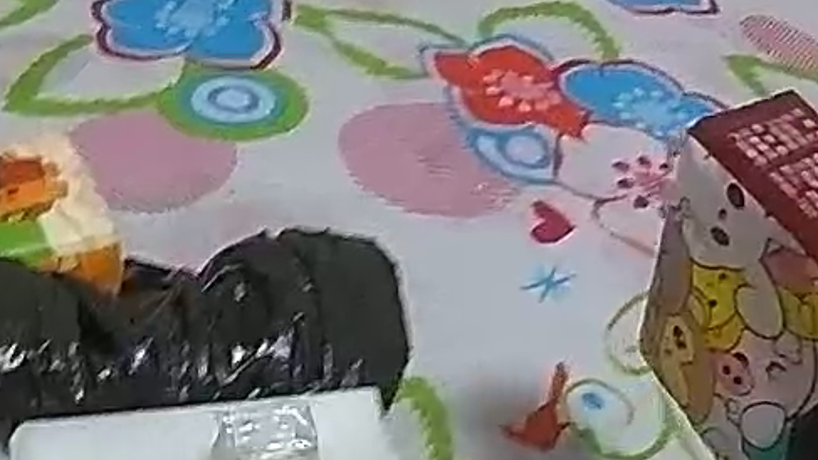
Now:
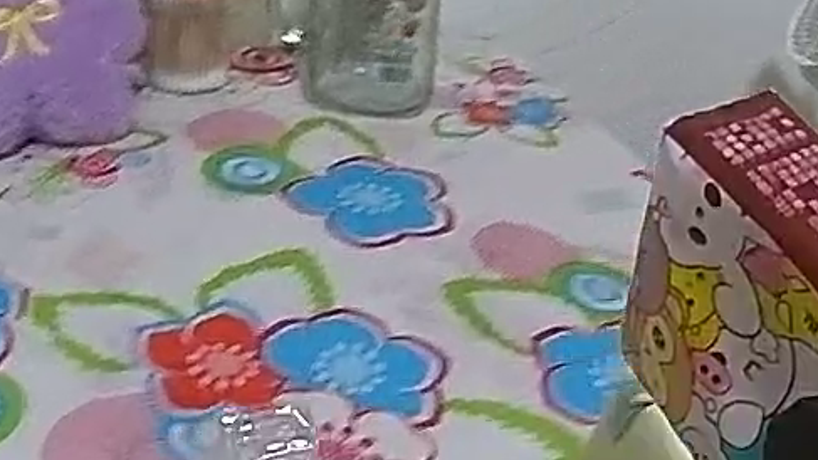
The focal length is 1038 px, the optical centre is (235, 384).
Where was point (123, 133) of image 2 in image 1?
out of view
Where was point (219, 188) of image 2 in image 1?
out of view
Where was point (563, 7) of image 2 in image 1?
out of view
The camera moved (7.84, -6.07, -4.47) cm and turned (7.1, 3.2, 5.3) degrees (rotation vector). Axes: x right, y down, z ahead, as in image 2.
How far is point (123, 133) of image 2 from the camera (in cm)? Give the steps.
Match in image 1: out of view, so can't triangulate
Estimated depth ≈ 57.1 cm
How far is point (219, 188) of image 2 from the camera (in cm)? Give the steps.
Match in image 1: out of view, so can't triangulate
Estimated depth ≈ 52.2 cm
